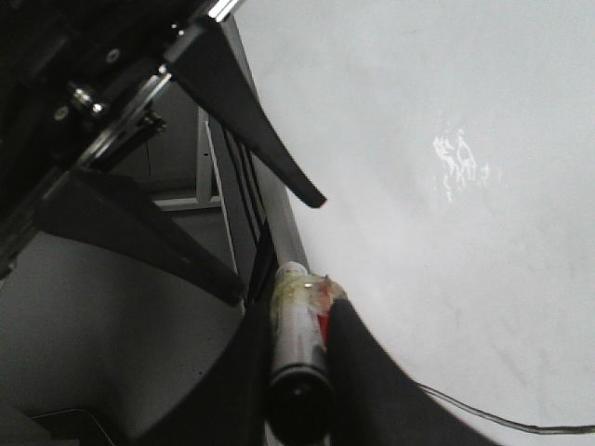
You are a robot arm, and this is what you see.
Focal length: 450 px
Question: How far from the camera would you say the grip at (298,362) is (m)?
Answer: 0.090 m

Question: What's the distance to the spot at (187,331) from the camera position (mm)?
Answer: 1078 mm

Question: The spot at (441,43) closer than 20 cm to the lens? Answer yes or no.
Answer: no

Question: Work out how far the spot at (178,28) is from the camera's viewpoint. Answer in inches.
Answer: 6.1 in

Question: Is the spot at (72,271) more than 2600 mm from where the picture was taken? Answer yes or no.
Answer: no

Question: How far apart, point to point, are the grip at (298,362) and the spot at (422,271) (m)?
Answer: 0.170 m

